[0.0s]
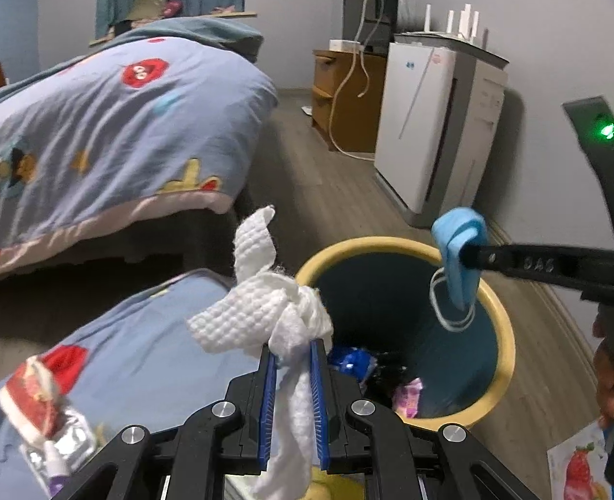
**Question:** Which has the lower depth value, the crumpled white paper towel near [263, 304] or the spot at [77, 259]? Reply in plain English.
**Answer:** The nearer one is the crumpled white paper towel near [263, 304].

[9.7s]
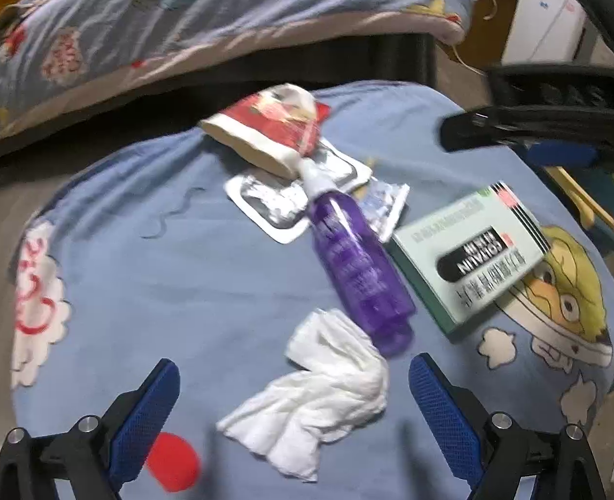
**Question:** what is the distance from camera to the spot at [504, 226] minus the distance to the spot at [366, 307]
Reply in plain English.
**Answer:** 1.3 in, approximately.

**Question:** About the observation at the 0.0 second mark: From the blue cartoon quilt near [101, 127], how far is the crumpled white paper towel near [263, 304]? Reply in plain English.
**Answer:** Approximately 16.6 in.

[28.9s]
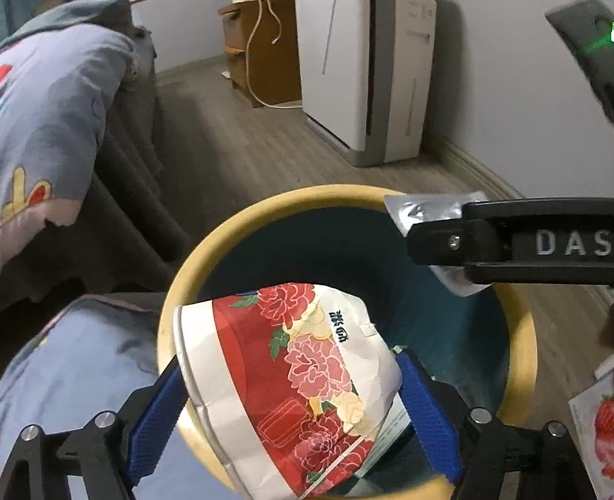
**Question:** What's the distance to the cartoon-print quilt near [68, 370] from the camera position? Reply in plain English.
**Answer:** Somewhere near 6.7 in.

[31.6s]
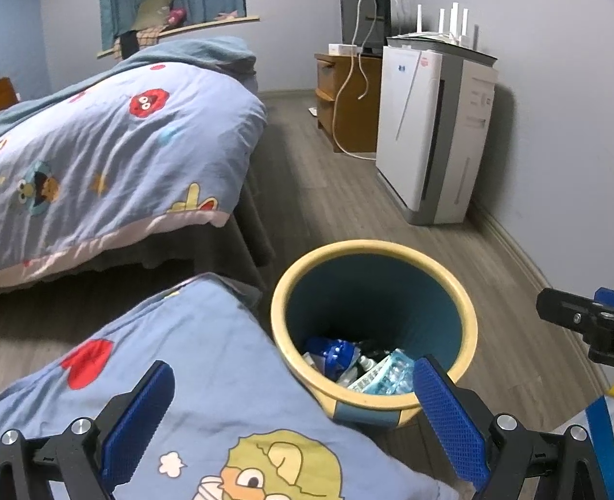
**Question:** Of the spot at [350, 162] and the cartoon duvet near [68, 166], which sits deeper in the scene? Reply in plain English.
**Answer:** I'd go with the spot at [350, 162].

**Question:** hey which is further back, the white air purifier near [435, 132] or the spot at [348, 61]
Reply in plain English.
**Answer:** The spot at [348, 61] is deeper.

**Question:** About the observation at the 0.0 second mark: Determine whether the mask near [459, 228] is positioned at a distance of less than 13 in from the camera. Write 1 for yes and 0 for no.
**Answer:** 1

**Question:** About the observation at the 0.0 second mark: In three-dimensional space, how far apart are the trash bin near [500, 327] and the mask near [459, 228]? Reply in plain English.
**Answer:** My estimate is 6.9 in.

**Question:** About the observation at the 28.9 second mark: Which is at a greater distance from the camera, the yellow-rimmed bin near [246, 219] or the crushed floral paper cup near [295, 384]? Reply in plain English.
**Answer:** Probably the yellow-rimmed bin.

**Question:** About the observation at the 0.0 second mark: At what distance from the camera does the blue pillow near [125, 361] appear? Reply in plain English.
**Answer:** Roughly 9.9 in from the viewpoint.

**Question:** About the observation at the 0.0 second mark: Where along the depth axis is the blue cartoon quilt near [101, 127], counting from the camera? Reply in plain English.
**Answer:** 13.5 in from the camera.

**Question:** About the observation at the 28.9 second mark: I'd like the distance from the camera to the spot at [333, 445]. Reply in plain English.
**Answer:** Somewhere near 3.6 in.

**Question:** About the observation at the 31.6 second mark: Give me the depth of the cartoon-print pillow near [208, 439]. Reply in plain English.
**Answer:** Depth: 9.9 in.

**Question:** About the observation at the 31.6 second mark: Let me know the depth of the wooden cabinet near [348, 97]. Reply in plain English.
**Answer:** About 49.3 in.

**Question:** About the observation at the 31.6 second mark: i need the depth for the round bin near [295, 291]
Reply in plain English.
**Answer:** The depth is 15.6 in.

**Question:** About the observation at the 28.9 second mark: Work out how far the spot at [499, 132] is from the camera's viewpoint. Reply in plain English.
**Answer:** I'd say 23.4 in.

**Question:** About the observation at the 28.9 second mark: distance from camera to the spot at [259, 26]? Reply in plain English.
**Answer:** 36.4 in from the camera.

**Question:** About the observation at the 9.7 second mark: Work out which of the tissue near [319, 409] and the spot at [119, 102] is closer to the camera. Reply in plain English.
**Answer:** Pretty sure it's the tissue near [319, 409].

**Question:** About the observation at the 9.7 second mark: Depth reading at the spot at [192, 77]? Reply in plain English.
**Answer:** Maybe 19.6 in.

